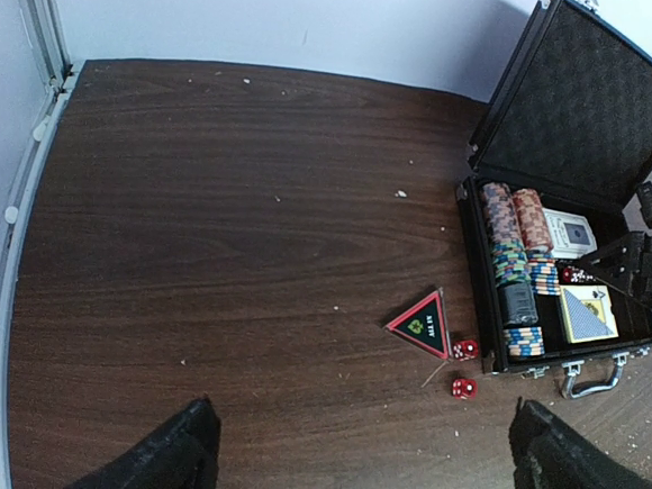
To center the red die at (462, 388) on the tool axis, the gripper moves 8.5 centimetres to the right and 16.2 centimetres down.
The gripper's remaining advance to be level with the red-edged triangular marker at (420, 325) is 19.5 centimetres.
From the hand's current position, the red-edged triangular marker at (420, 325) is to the right.
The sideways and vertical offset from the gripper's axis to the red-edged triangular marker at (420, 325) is 4.8 centimetres to the right and 12.0 centimetres down.
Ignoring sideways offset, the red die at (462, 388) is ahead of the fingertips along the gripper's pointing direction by 15.7 centimetres.
